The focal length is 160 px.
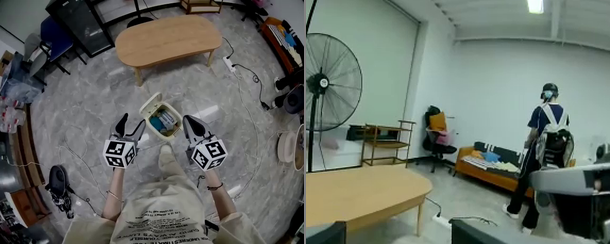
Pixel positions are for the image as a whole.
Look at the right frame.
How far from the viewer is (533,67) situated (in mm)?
2983

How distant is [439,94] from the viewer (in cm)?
322.5

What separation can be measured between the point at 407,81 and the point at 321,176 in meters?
2.21

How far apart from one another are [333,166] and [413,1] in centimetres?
263.9

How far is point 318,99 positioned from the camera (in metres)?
0.96

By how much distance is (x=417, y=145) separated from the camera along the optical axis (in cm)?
289.0

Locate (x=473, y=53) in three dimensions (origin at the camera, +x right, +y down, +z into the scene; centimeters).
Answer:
(36.1, -140.1, 338.6)

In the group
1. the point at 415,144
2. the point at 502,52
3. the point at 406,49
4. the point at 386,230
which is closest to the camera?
the point at 386,230

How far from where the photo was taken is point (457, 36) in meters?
3.41

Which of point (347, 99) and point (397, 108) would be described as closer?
point (347, 99)

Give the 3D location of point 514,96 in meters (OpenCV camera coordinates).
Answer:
(1.036, -0.465, 3.051)

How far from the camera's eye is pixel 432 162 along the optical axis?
10.530ft

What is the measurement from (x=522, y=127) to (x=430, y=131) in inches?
63.47

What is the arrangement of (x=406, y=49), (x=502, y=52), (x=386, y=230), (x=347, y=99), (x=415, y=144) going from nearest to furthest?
(x=386, y=230) → (x=347, y=99) → (x=406, y=49) → (x=415, y=144) → (x=502, y=52)

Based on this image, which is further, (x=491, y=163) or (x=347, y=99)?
(x=491, y=163)

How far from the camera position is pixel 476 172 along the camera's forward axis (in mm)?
2490

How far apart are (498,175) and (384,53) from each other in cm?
242.5

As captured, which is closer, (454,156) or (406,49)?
(406,49)

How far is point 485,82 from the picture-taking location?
3.26 meters

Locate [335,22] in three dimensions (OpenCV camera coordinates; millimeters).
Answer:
(-1304, -1237, 1384)

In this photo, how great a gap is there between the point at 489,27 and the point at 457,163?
2.71 m

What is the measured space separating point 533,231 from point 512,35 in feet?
10.14

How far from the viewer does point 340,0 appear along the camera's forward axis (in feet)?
4.52
